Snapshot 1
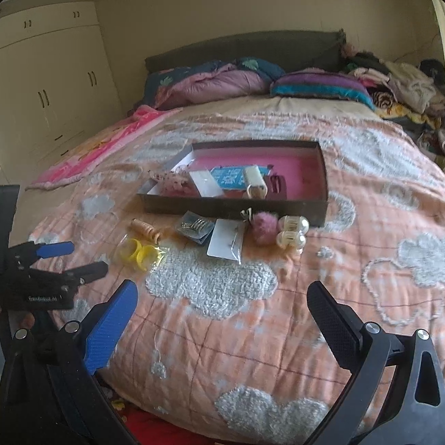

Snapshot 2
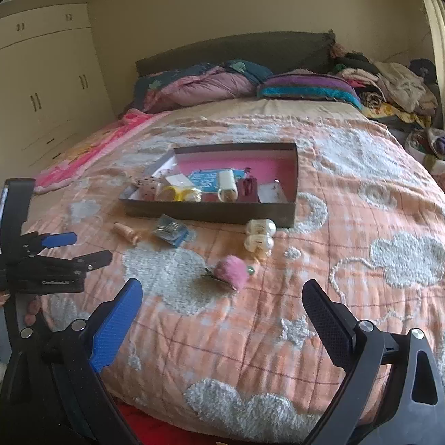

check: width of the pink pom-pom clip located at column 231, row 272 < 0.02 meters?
Nope.
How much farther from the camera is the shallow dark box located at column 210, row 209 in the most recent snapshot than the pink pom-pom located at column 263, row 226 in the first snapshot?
0.050 meters.
